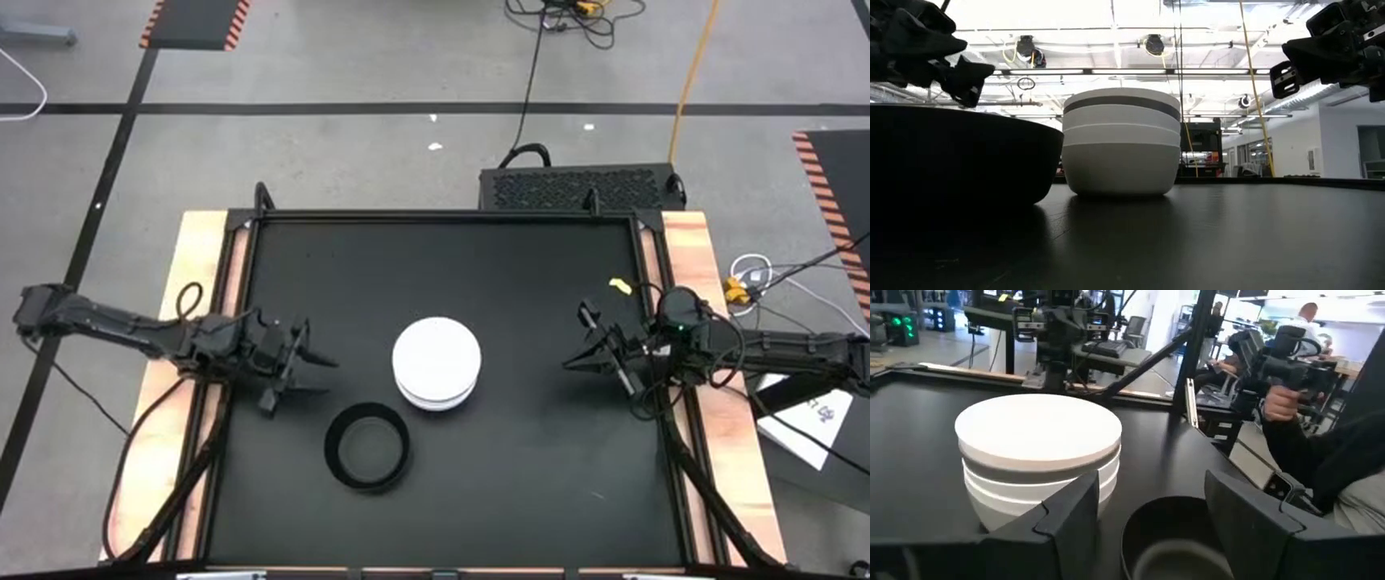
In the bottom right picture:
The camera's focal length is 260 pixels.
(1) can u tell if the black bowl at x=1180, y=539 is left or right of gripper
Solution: right
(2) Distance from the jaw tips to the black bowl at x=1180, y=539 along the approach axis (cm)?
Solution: approx. 14.3 centimetres
